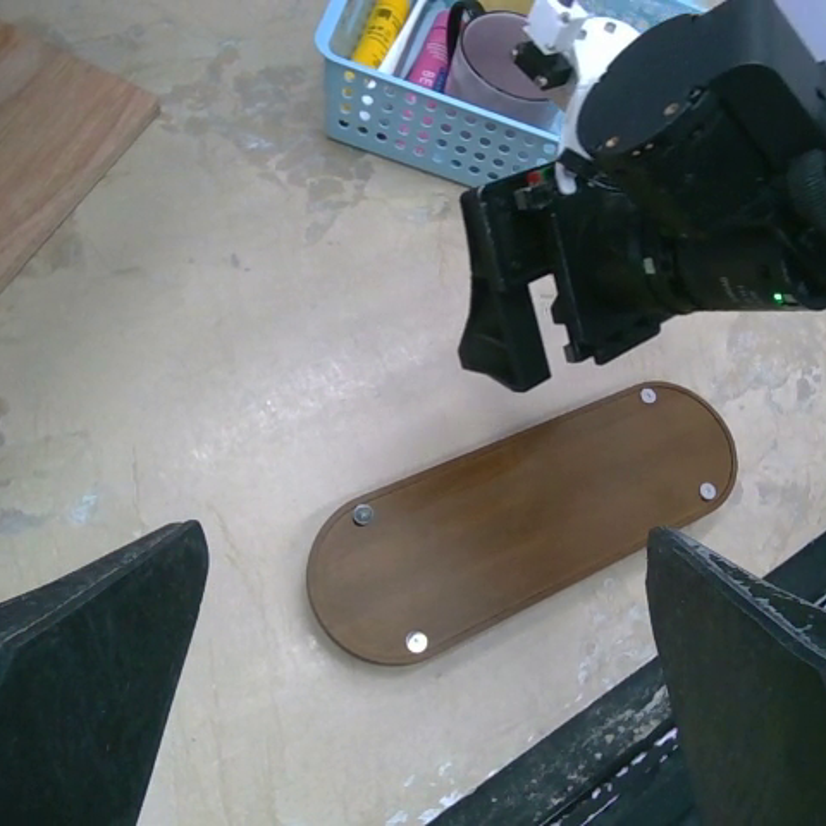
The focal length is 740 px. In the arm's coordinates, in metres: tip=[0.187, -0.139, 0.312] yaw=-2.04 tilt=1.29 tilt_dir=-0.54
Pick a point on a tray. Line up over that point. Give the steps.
Tray: pixel (530, 518)
Going straight down, the gripper lands at: (321, 684)
Offset right in the picture ≈ 0.120 m
Offset up in the picture ≈ 0.098 m
Picture right, in the arm's axes = (cos(yaw), sin(yaw)) = (cos(-2.04), sin(-2.04)) = (-0.452, -0.892)
Picture up, in the arm's axes = (-sin(yaw), cos(yaw)) = (0.892, -0.452)
Move = offset right × picture right + offset up × picture up = 0.120 × (-0.452, -0.892) + 0.098 × (0.892, -0.452) = (0.033, -0.151) m
Target = tip + move = (0.187, -0.139) + (0.033, -0.151) = (0.220, -0.290) m
Length of the move = √(0.033² + (-0.151)²) = 0.155 m
Lined up to begin with (within 0.02 m)? 0.155 ≥ 0.02, so no
